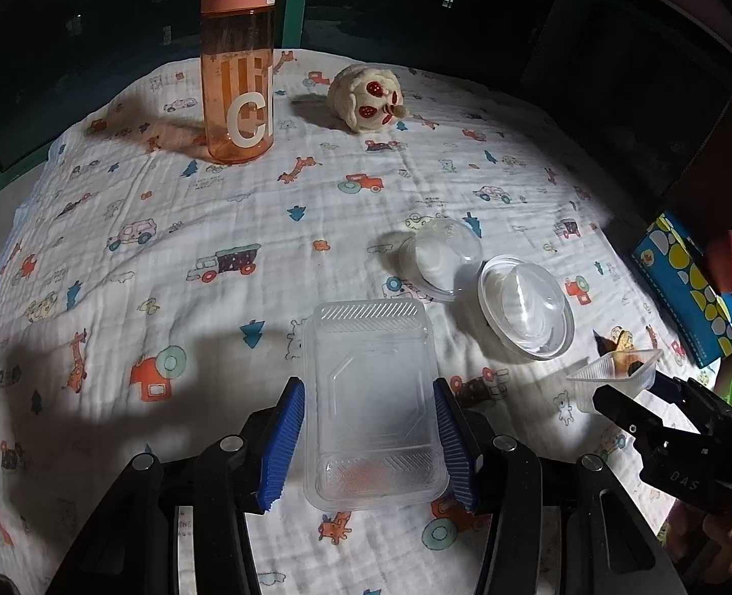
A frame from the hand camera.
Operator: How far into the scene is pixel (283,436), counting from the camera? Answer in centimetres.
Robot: Approx. 8.8 cm.
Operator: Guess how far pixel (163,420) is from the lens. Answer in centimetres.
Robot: Approx. 14.5 cm.
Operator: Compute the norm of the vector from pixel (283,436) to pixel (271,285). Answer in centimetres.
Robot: Approx. 13.7 cm.
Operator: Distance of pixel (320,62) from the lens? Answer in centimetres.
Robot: Approx. 39.2 cm.
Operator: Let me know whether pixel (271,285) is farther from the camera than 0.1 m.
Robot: Yes.
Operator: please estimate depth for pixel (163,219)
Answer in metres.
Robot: Approx. 0.225 m.
